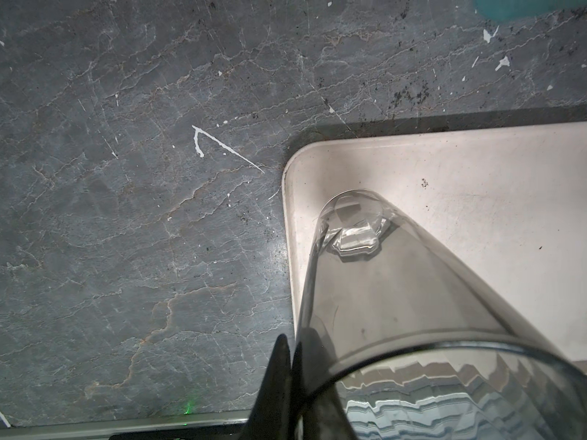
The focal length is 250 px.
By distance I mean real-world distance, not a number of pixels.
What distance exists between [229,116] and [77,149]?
0.454 ft

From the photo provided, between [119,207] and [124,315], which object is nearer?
[119,207]

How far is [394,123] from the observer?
204mm

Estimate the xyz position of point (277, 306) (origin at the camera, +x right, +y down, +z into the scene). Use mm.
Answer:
(-17, 88, 275)

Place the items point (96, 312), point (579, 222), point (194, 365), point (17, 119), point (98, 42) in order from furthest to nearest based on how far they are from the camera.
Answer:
point (194, 365) → point (96, 312) → point (579, 222) → point (17, 119) → point (98, 42)

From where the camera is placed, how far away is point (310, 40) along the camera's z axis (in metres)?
0.18

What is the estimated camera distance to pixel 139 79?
0.644 feet

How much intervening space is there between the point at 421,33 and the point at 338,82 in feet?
0.23

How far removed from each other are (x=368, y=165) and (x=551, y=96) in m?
0.16

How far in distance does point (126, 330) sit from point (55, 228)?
12.6cm

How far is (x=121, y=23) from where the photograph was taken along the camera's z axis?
0.600 ft

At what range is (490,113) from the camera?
0.655 feet

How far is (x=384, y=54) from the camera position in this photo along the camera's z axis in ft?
0.61

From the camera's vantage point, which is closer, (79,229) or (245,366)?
(79,229)

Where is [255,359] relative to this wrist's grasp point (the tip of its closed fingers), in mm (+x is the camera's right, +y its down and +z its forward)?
(-47, 110, 209)

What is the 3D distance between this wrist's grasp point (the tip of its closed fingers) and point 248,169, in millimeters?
159

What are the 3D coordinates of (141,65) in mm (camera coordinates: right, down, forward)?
(-119, -114, 193)

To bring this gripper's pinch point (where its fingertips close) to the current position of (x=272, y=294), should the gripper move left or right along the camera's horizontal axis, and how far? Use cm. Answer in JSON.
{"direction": "left", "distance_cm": 2.4}

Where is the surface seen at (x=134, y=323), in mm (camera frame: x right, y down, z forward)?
(-179, 108, 288)

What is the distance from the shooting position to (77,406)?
0.34 metres

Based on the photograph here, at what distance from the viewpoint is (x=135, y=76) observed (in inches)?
7.70

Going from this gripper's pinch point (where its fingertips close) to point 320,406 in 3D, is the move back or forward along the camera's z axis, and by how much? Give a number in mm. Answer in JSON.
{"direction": "back", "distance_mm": 33}

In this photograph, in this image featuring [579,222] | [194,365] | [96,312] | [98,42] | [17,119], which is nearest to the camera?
[98,42]

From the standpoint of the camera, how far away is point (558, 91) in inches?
7.58

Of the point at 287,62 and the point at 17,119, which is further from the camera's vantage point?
the point at 17,119

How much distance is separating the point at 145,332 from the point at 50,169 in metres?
0.18

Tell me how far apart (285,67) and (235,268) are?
0.18 meters
